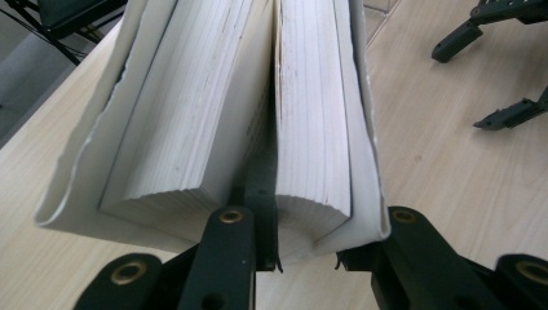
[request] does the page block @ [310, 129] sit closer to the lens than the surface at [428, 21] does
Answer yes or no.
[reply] yes
